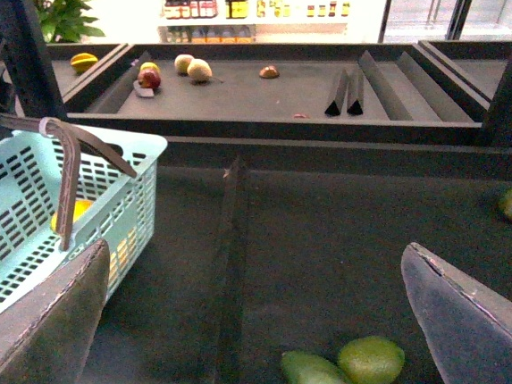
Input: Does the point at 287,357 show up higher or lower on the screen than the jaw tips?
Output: Lower
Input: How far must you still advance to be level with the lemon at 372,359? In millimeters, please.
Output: 176 mm
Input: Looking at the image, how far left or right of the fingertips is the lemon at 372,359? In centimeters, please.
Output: Right: 16.4 cm
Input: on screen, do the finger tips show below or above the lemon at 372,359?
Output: Above
